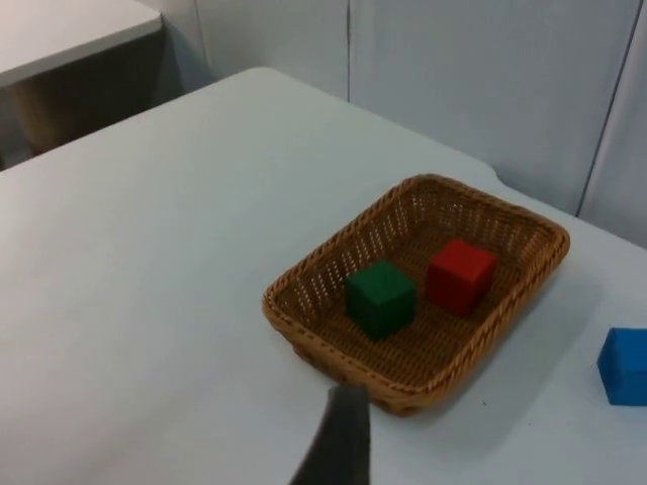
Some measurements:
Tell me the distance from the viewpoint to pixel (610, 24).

Approximately 64.4 cm

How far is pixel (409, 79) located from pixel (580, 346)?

Approximately 45.1 cm

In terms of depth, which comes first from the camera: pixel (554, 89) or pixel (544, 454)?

Pixel (544, 454)

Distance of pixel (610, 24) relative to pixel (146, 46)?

Approximately 101.9 cm

